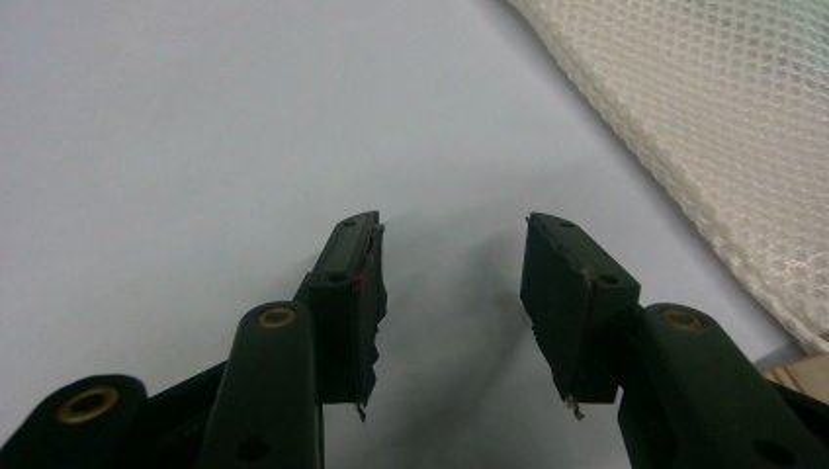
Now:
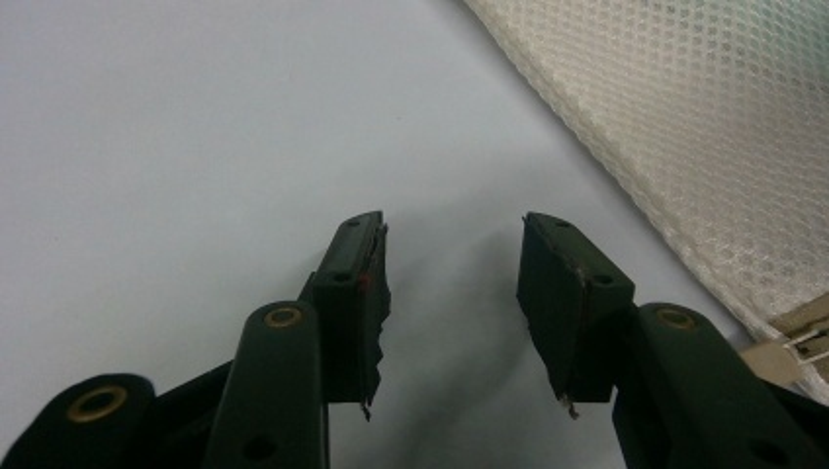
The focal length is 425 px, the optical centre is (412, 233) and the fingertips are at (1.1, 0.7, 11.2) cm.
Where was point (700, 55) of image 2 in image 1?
[755, 69]
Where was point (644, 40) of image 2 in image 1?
[697, 51]
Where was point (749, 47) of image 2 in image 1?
[806, 63]
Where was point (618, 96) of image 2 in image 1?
[670, 106]
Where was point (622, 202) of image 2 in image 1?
[669, 210]
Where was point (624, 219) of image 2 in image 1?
[672, 228]
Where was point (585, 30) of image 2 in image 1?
[638, 40]
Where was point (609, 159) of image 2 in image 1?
[658, 167]
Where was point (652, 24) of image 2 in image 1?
[706, 36]
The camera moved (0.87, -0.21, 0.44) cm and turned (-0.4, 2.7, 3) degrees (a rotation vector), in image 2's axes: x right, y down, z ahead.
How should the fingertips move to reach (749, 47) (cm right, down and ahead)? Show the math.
Same point in image 1: (806, 63)
Lens distortion: small, but the parallax is too slight for a reliable depth
Depth ≈ 13.7 cm
Right of the camera ≈ 11.0 cm
Down from the camera ≈ -6.1 cm
From the fingertips = (right, down, depth) − fingertips = (11.0, -6.1, 13.7) − (1.1, 0.7, 11.2) = (9.9, -6.8, 2.5) cm
Would the fingertips close on that exact spot? no
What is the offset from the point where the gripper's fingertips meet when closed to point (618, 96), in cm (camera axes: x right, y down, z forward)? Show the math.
Same point in image 1: (670, 106)
Lens distortion: small
With the camera's turn undone = (670, 106) rotated by (0.4, -2.7, -3) degrees = (637, 94)
Disparity in x = 637 − 618 = 19 px
Pixels from centre = 637 − 412 = 225 px
Depth = (focal length × move right − pixels from centre × move ahead) / disparity = (425 × 0.87 − 225 × 0.44) / 19 = (369.75 − 99) / 19 = 270.75 / 19 = 14.2 cm
Right of the camera = (x − centre x) × depth / focal length = (618 − 412) × 14.2 / 425 = 6.9 cm
Down from the camera = (y − centre y) × depth / focal length = (96 − 233) × 14.2 / 425 = -4.6 cm
From the fingertips = (right, down, depth) − fingertips = (6.9, -4.6, 14.2) − (1.1, 0.7, 11.2) = (5.8, -5.3, 3.0) cm
Would the fingertips close on that exact spot? no
